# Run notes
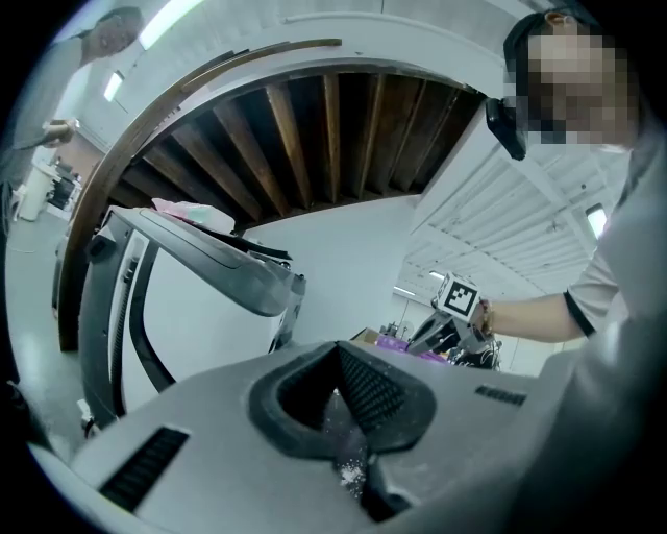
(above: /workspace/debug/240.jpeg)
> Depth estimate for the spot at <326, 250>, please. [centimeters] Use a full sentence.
The depth at the spot at <326, 250> is 158 centimetres.
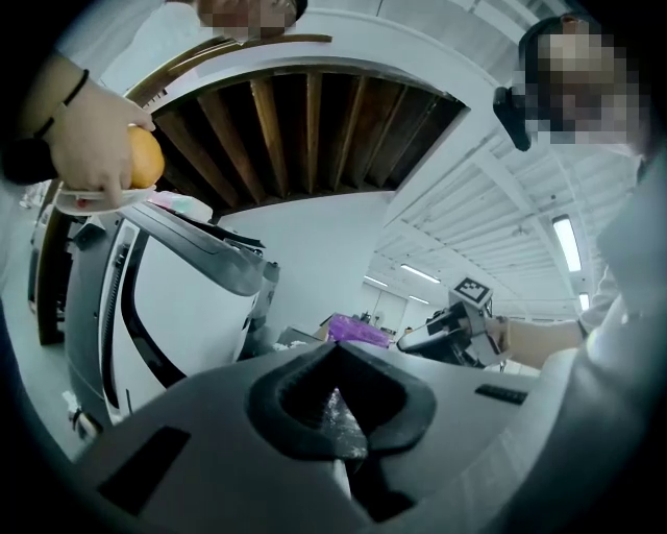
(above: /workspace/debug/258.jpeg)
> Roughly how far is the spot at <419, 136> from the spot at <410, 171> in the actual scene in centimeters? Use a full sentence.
The spot at <410, 171> lies at a distance from the spot at <419, 136> of about 46 centimetres.
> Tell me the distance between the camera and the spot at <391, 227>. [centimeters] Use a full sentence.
The spot at <391, 227> has a depth from the camera of 273 centimetres.
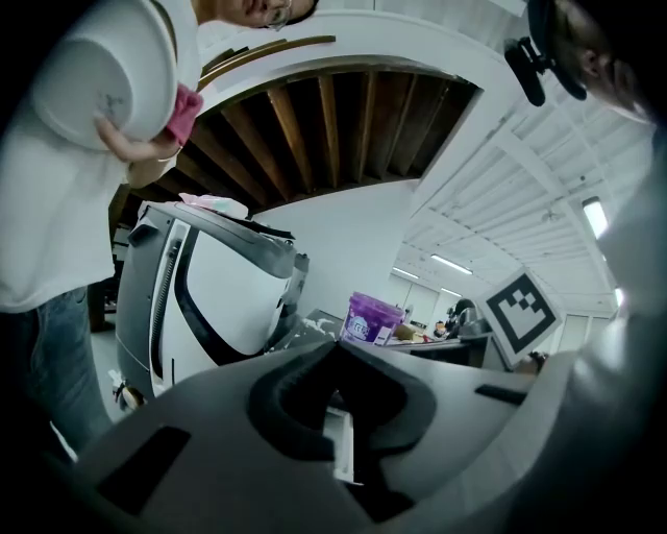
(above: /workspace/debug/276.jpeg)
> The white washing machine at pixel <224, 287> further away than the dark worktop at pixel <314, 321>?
no
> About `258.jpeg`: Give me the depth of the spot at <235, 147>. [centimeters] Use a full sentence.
Seen from the camera, the spot at <235, 147> lies at a depth of 83 centimetres.
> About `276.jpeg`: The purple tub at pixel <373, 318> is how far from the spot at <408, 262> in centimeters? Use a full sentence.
A string stretched from the spot at <408, 262> to the purple tub at pixel <373, 318> would measure 427 centimetres.
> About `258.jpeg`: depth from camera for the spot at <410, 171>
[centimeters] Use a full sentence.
The range from the camera to the spot at <410, 171> is 149 centimetres.
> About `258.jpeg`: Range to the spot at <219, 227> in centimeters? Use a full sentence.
The depth at the spot at <219, 227> is 43 centimetres.
